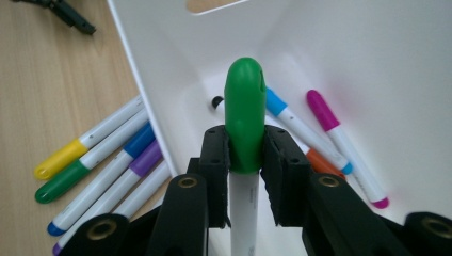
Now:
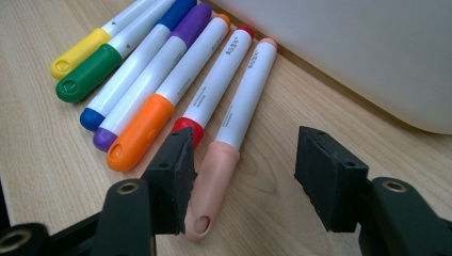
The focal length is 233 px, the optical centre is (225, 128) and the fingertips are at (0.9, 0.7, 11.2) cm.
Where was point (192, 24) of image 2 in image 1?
[149, 159]
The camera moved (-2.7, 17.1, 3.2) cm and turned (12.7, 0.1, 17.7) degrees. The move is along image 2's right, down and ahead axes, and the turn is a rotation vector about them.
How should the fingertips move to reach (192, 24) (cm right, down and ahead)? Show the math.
Match in image 1: (149, 159)
Lens distortion: small
With the camera's turn undone = (149, 159) rotated by (-12.7, -0.1, -17.7) degrees = (166, 237)
Parallax in y = 237 - 24 = 213 px
Pixels from centre = 237 - 128 = 109 px
Depth = (focal length · move down - pixels from centre · move ahead) / parallax = (233 · 17.1 - 109 · 3.2) / 213 = (3984.3 - 348.8) / 213 = 3635.5 / 213 = 17.1 cm
Right of the camera = (x - centre x) · depth / focal length = (192 - 225) · 17.1 / 233 = -2.4 cm
Down from the camera = (y - centre y) · depth / focal length = (24 - 128) · 17.1 / 233 = -7.6 cm
From the fingertips = (right, down, depth) - fingertips = (-2.4, -7.6, 17.1) - (0.9, 0.7, 11.2) = (-3.3, -8.3, 5.9) cm
If I closed now, would that point be between the fingertips? no
